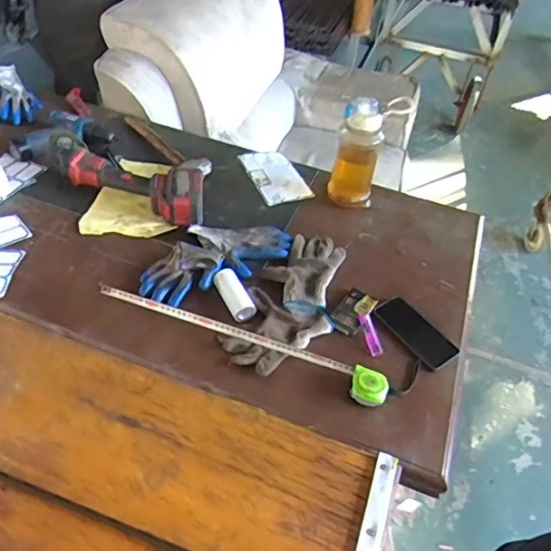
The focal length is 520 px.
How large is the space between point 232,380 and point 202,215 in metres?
0.38

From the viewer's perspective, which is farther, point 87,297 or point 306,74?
point 306,74

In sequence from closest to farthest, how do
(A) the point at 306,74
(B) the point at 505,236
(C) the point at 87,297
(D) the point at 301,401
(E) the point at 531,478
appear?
(D) the point at 301,401, (C) the point at 87,297, (E) the point at 531,478, (A) the point at 306,74, (B) the point at 505,236

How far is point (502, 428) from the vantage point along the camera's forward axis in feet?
5.50

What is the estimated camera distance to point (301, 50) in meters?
2.19

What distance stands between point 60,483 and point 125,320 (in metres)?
0.27

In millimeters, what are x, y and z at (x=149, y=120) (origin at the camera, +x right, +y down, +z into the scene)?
(-341, -417, 1408)

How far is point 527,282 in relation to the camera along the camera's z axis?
2.15m

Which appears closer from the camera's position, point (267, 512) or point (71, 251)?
point (267, 512)

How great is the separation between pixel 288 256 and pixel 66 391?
0.46 meters

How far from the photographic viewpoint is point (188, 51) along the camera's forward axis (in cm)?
159.7

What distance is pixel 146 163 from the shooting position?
120.2cm

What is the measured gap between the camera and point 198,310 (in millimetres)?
891

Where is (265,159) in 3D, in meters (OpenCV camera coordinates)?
(-0.023, -0.280, 1.264)

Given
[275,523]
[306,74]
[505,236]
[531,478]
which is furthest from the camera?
[505,236]

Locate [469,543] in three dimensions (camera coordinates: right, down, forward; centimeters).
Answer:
(53.7, 73.9, 144.1)

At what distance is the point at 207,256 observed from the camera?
96.9 centimetres

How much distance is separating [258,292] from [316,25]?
1.66 m

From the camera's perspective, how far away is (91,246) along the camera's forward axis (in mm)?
1022

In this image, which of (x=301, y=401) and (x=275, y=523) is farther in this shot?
(x=301, y=401)

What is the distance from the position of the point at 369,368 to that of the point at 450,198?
5.902ft

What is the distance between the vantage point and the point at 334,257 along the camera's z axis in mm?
1027

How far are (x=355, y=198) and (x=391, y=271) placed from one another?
0.686ft
